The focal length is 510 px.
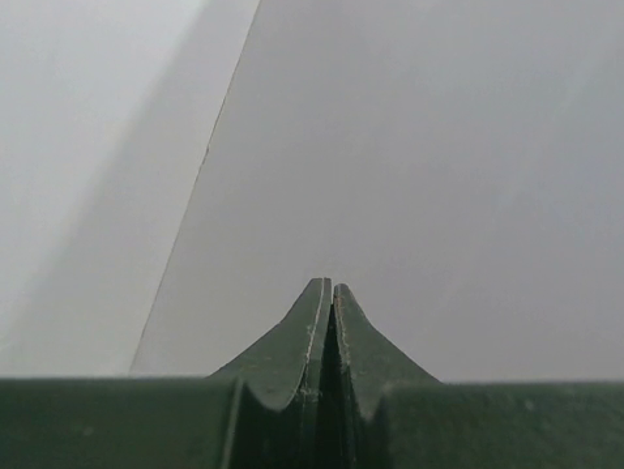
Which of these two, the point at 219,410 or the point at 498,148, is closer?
the point at 219,410

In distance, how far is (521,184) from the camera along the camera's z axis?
1.967ft

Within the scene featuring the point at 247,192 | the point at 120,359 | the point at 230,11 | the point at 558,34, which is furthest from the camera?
the point at 120,359

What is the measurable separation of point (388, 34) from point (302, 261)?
317mm

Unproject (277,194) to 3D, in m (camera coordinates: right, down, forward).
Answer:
(-0.046, -0.055, 0.700)

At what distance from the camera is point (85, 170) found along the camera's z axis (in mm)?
501

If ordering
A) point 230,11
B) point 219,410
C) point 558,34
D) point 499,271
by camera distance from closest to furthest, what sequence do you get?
point 219,410, point 558,34, point 230,11, point 499,271

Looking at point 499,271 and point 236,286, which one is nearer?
point 499,271

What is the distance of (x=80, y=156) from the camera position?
0.48m

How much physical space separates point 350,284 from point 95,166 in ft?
1.17

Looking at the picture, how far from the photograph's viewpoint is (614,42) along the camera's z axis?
1.721 ft

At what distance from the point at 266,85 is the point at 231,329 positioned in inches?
14.33

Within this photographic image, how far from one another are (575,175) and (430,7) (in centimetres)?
25.5

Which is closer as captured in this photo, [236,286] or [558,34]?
[558,34]

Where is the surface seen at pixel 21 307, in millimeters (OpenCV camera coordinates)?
(-287, 72, 516)

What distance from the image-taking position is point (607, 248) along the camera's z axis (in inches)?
23.21

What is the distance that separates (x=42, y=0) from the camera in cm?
36.6

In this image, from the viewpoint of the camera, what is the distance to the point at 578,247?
599 millimetres

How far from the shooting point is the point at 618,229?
1.902 feet

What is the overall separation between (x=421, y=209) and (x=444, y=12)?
9.19 inches

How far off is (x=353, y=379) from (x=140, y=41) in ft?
1.57

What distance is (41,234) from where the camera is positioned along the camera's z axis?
1.600 ft

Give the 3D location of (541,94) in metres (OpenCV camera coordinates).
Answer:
(0.259, -0.158, 0.563)
